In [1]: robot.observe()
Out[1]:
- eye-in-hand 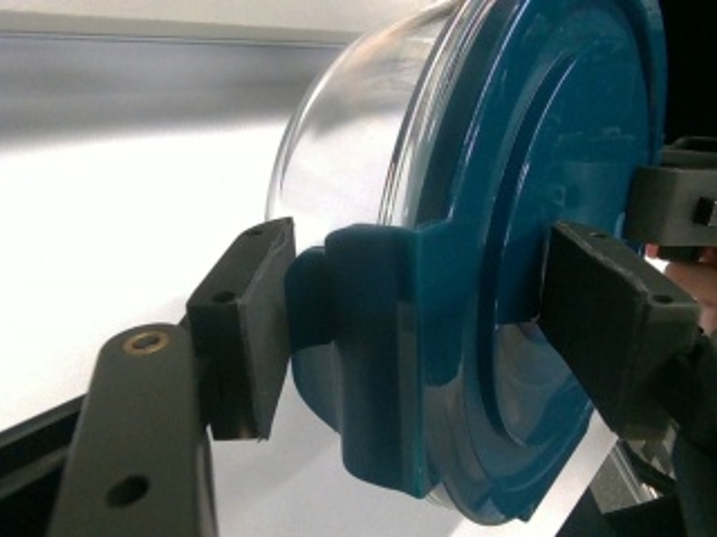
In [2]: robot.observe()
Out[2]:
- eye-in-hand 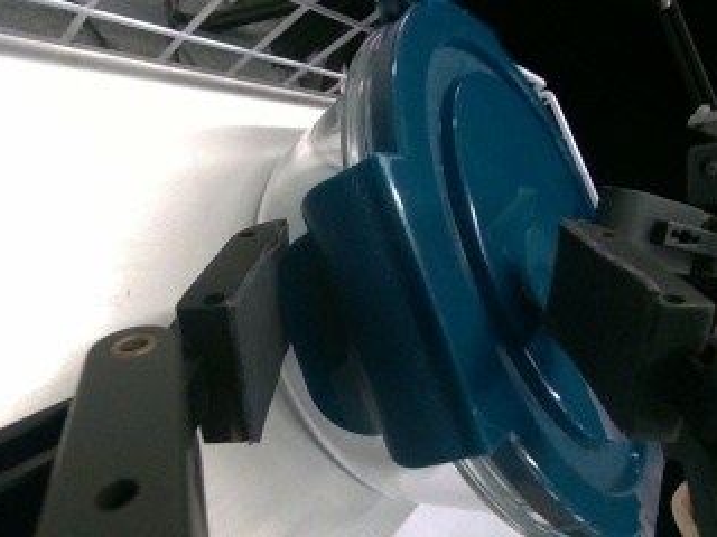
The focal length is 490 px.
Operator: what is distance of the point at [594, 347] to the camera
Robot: roughly 0.091 metres
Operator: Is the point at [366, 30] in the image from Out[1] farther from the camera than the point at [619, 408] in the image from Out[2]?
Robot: yes
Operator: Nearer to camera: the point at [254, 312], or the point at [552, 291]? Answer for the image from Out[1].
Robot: the point at [254, 312]
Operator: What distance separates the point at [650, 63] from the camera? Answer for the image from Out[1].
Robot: roughly 0.143 metres
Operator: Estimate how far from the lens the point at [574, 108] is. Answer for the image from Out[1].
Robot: roughly 0.107 metres
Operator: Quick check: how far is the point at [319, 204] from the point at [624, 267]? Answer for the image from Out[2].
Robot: roughly 0.055 metres
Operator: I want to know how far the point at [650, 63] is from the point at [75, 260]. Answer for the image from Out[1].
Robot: roughly 0.198 metres
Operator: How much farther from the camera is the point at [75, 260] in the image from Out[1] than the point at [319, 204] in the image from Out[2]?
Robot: 0.083 metres
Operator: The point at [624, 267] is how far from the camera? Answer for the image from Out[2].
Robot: roughly 0.082 metres
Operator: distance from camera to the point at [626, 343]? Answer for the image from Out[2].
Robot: roughly 0.080 metres
